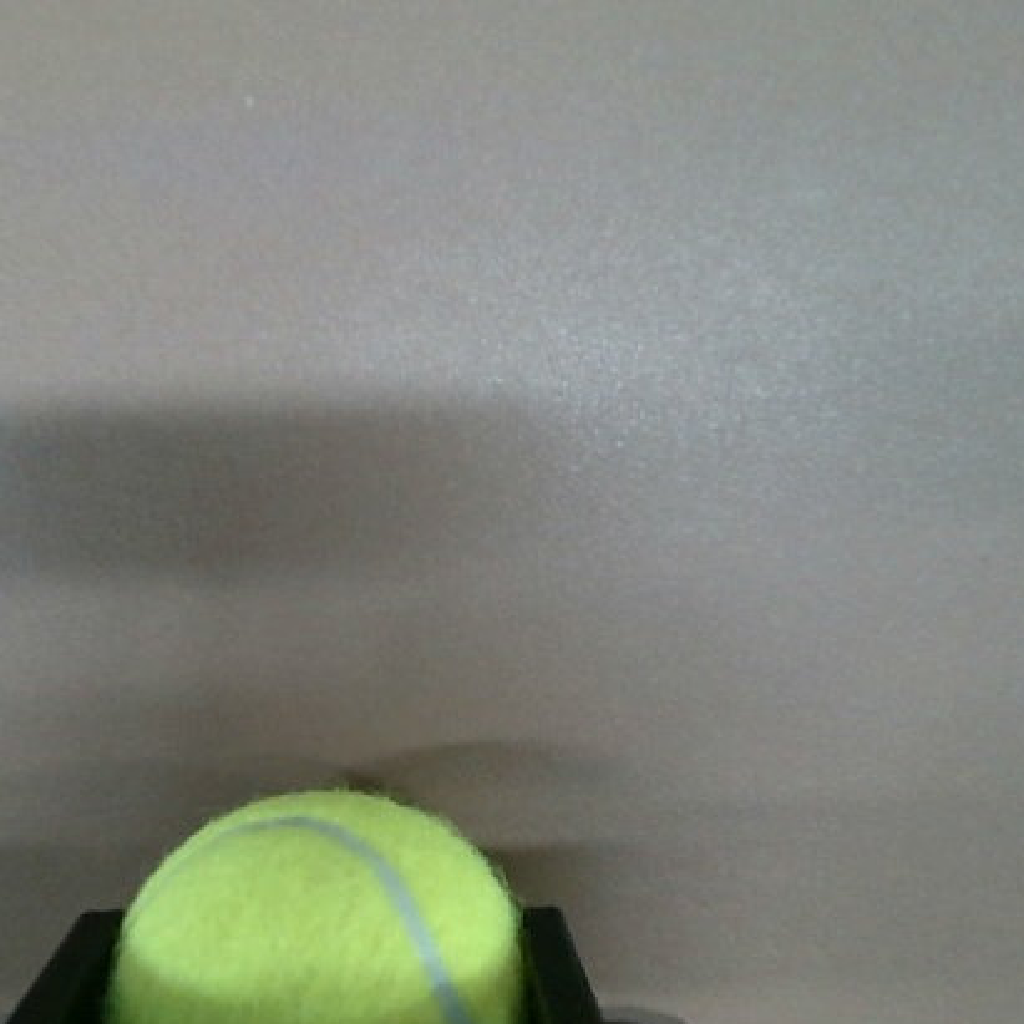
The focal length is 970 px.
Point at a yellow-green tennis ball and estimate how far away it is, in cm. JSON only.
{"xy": [315, 1020], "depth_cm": 11.8}
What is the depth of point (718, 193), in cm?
15.4
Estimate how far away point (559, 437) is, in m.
0.161
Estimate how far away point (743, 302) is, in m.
0.156
